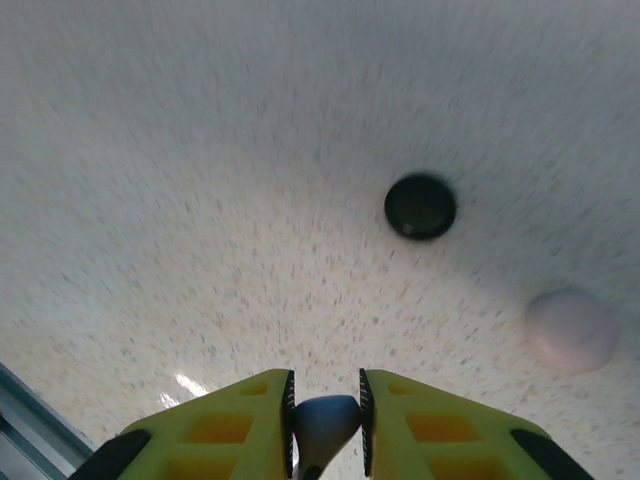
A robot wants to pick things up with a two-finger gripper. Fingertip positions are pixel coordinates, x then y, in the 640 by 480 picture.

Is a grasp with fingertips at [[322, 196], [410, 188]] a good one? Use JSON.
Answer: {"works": false, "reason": "finger_hits_object"}

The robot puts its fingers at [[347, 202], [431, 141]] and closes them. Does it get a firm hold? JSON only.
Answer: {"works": false, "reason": "misses"}

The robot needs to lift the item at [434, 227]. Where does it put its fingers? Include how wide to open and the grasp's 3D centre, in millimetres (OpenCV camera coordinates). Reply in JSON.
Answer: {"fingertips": [[371, 205], [471, 216]], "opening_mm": 70, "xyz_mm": [70, -24, 278]}

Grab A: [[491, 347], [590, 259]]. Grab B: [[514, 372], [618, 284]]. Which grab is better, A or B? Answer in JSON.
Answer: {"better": "B", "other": "slips"}

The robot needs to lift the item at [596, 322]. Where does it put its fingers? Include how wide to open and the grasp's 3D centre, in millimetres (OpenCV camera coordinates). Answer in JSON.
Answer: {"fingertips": [[561, 272], [578, 390]], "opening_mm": 72, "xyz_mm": [155, 54, 242]}

